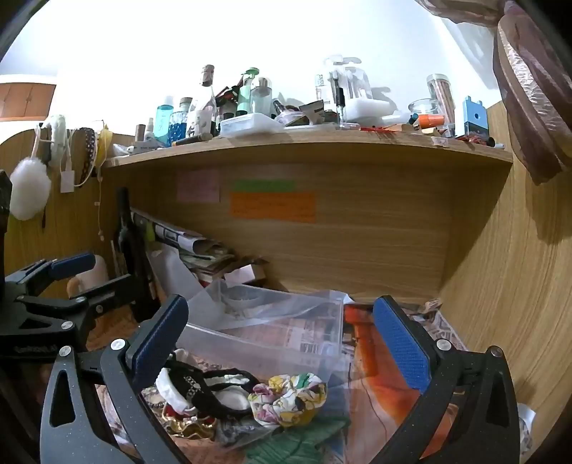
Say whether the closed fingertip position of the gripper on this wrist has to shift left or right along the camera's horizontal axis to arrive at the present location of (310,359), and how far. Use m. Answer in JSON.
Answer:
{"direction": "right", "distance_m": 0.037}

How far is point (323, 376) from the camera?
0.837 ft

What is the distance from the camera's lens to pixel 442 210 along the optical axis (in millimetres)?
386

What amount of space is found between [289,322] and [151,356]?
39.4 cm

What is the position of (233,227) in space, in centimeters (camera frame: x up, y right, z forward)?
(2.3, -11.6, 54.3)

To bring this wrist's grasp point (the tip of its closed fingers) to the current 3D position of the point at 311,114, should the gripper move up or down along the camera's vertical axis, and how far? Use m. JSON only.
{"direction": "up", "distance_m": 0.179}

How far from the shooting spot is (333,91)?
1.204 ft

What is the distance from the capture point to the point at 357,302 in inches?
18.87

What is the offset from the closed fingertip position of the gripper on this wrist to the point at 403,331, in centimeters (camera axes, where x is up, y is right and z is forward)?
(-0.3, 5.0, -5.3)

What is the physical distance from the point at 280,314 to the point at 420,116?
0.45 m

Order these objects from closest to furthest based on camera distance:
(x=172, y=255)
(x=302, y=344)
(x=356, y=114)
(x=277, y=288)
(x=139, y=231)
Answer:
(x=356, y=114) < (x=302, y=344) < (x=139, y=231) < (x=172, y=255) < (x=277, y=288)

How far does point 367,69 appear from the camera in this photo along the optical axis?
1.237ft

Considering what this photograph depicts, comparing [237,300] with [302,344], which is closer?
[302,344]

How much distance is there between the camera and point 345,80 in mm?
352

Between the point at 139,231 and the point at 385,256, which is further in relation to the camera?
the point at 385,256

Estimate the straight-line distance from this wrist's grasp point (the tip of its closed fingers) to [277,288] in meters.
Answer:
0.42

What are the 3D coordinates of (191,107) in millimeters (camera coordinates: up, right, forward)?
(244, -168, 340)

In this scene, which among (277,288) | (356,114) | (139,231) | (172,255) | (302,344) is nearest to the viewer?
(356,114)

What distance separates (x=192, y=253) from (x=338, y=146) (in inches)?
14.42

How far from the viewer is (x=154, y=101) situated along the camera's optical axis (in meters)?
0.55

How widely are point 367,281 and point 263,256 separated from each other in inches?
10.05

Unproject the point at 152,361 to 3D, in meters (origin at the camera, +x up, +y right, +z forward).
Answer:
(-0.050, -0.051, 0.067)

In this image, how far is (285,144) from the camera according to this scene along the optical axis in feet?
0.85

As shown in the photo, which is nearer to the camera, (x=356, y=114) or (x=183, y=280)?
(x=356, y=114)

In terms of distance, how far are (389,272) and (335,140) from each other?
34.5 cm

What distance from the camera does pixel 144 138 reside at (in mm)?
379

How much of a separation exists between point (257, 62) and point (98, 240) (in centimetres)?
60.1
